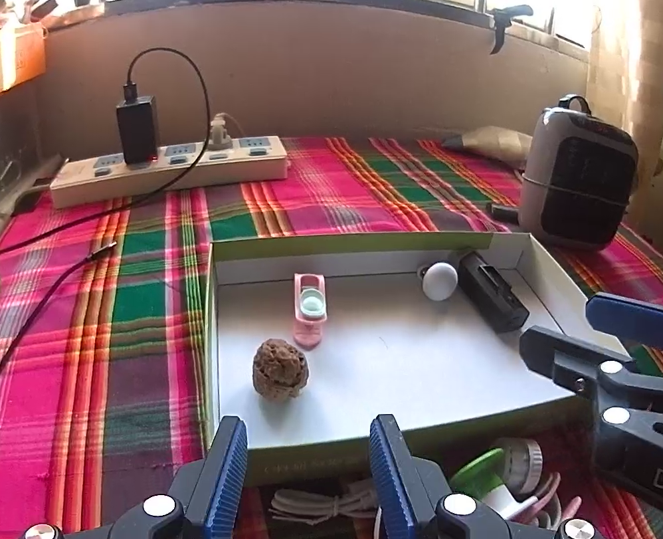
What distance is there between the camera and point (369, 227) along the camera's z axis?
34.3cm

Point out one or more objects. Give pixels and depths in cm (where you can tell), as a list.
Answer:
- pink clip (309,308): 22.3 cm
- power strip (173,169): 37.5 cm
- white cable (320,501)
- white ball (441,283): 26.4 cm
- brown walnut (279,369): 18.1 cm
- black battery pack (495,290): 25.5 cm

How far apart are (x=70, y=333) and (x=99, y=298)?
35mm

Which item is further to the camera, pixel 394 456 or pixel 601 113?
pixel 601 113

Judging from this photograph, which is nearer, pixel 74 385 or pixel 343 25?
pixel 74 385

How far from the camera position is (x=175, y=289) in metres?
0.262

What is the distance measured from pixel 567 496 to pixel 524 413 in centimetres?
5.7

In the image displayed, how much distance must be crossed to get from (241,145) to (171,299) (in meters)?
0.231

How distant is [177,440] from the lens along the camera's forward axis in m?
0.173

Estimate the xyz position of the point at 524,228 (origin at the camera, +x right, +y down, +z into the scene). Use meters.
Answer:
(0.184, -0.043, 0.361)

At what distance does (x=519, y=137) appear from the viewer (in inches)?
20.19

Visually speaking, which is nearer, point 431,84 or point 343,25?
point 343,25

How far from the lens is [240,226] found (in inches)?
13.03

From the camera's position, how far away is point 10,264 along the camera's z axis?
0.893 ft

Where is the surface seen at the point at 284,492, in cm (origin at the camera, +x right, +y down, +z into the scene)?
(-1.9, 9.3, 15.3)

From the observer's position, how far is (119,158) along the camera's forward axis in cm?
39.5

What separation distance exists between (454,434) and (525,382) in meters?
0.087

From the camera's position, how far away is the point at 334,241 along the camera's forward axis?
263 mm
